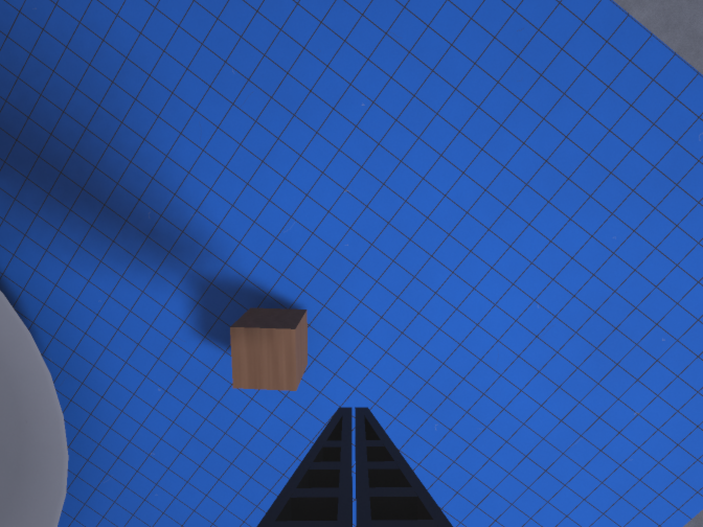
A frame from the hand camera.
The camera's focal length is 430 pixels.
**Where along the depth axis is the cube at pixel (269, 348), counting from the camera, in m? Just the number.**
0.184

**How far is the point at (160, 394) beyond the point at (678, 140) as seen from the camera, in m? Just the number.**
0.042

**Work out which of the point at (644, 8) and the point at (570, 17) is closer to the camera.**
point at (570, 17)

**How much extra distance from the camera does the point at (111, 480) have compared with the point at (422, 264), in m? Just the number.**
0.036

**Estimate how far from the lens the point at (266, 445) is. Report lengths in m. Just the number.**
0.226

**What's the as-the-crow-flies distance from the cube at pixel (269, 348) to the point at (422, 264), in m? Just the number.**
0.080

